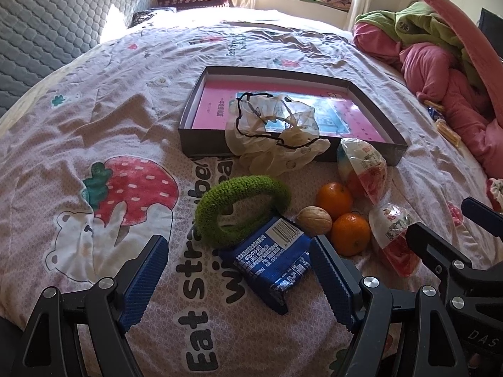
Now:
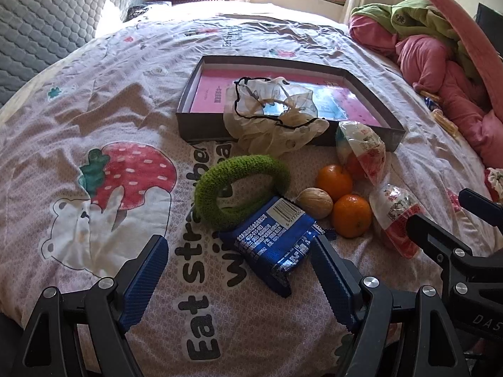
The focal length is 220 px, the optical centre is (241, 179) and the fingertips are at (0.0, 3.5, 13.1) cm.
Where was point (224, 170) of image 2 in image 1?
[225, 191]
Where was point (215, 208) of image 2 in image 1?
[216, 227]
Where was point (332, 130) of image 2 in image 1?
[334, 147]
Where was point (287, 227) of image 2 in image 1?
[285, 248]
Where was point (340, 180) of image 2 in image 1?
[340, 199]
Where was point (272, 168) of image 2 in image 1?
[272, 189]
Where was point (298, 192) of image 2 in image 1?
[298, 210]
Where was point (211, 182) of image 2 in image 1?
[212, 203]
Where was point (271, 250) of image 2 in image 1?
[269, 270]
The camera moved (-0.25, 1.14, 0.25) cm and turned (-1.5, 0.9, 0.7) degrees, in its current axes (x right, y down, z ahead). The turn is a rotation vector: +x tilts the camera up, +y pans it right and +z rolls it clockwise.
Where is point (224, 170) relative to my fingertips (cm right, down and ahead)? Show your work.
Same point in image 1: (225, 191)
Lens distortion: small
Without the rotation = (225, 191) rotated by (1.5, -0.9, -0.7) degrees = (222, 185)
Shift in y = 185 - 170 = 15 px
Pixels from centre = 185 - 179 = 6 px
Depth = (focal length × move down - pixels from centre × move ahead) / shift = (220 × 1.14 - 6 × 0.25) / 15 = (250.8 - 1.5) / 15 = 249.3 / 15 = 16.6 cm
Right of the camera = (x - centre x) × depth / focal length = (224 - 241) × 16.6 / 220 = -1.3 cm
Down from the camera = (y - centre y) × depth / focal length = (170 - 179) × 16.6 / 220 = -0.7 cm
From the fingertips = (right, down, depth) - fingertips = (-1.3, -0.7, 16.6) - (0.0, 3.5, 13.1) = (-1.3, -4.2, 3.5) cm
Between the fingers? no
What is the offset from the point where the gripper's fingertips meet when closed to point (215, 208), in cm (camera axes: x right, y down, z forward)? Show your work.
Same point in image 1: (216, 227)
Lens distortion: too large to triangulate
Depth by eye ≈ 16.3 cm
Right of the camera = (x - centre x) × depth / focal length = (215 - 241) × 16.3 / 220 = -1.9 cm
Down from the camera = (y - centre y) × depth / focal length = (208 - 179) × 16.3 / 220 = 2.1 cm
From the fingertips = (right, down, depth) - fingertips = (-1.9, 2.1, 16.3) - (0.0, 3.5, 13.1) = (-1.9, -1.4, 3.2) cm
Between the fingers? no
